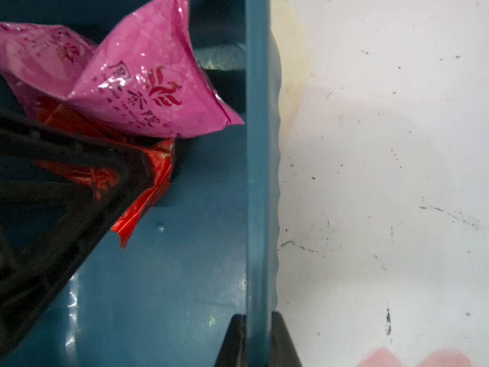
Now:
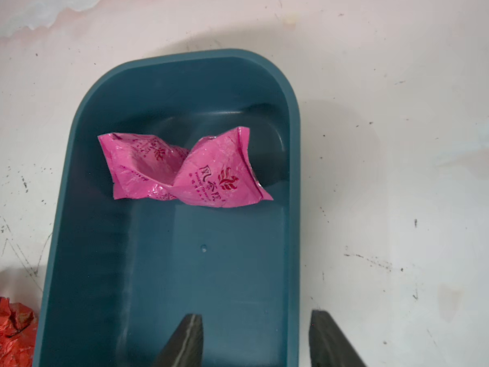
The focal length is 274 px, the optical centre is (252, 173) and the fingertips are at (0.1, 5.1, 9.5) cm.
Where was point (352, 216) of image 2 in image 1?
[429, 162]
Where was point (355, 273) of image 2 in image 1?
[433, 229]
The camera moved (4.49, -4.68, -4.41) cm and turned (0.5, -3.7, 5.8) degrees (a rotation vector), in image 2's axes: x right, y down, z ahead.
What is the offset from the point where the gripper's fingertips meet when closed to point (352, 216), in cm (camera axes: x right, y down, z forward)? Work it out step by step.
Match in image 1: (429, 162)
Lens distortion: small
With the camera's turn undone = (429, 162) rotated by (-0.5, 3.7, -5.8) degrees = (453, 144)
Shift in x = 453 - 352 = 101 px
Pixels from centre = 453 - 252 = 201 px
Depth = (focal length × move right - pixels from centre × move ahead) / shift = (274 × 4.49 - 201 × (-4.41)) / 101 = (1230.26 - (-886.41)) / 101 = 2116.67 / 101 = 21.0 cm
Right of the camera ≈ 7.6 cm
Down from the camera ≈ 3.1 cm
From the fingertips = (right, down, depth) - fingertips = (7.6, 3.1, 21.0) - (0.1, 5.1, 9.5) = (7.5, -2.0, 11.5) cm
Between the fingers? no
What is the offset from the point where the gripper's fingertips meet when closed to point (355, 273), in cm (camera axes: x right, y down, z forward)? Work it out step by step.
Match in image 1: (433, 229)
Lens distortion: small
With the camera's turn undone = (433, 229) rotated by (-0.5, 3.7, -5.8) degrees = (465, 214)
Shift in x = 465 - 355 = 110 px
Pixels from centre = 465 - 252 = 213 px
Depth = (focal length × move right - pixels from centre × move ahead) / shift = (274 × 4.49 - 213 × (-4.41)) / 110 = (1230.26 - (-939.33)) / 110 = 2169.59 / 110 = 19.7 cm
Right of the camera ≈ 7.4 cm
Down from the camera ≈ 6.8 cm
From the fingertips = (right, down, depth) - fingertips = (7.4, 6.8, 19.7) - (0.1, 5.1, 9.5) = (7.3, 1.7, 10.2) cm
Between the fingers? no
